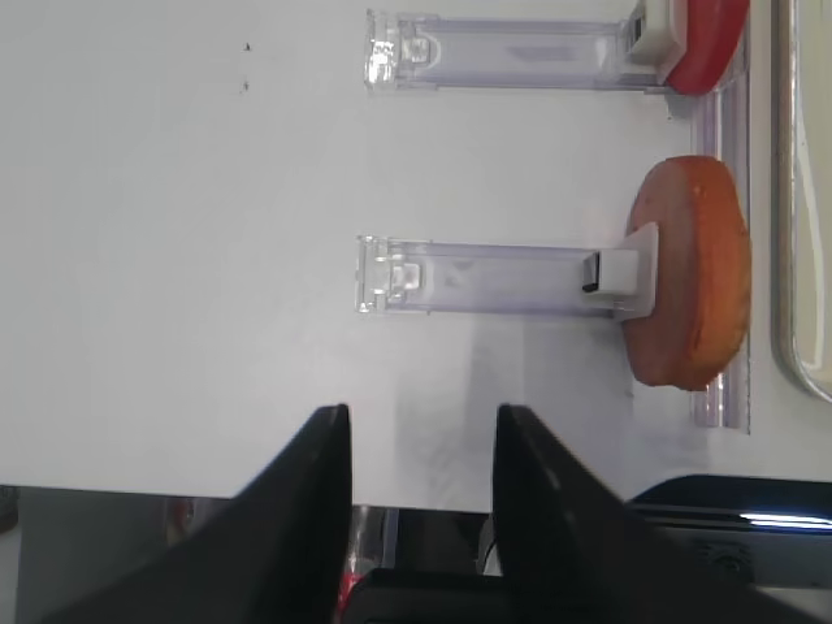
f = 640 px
**Is the tomato slice located at (715,20) beyond where the jaws end up after a 400mm advance along their pointing direction? Write 1 for yes and 0 for no.**
0

**If the gripper were to line up with the tomato slice located at (715,20), would it shift left or right?**
Right.

**how far up or down should you move the gripper, in its own frame, to line up on the tomato slice located at (715,20)?**
74mm up.

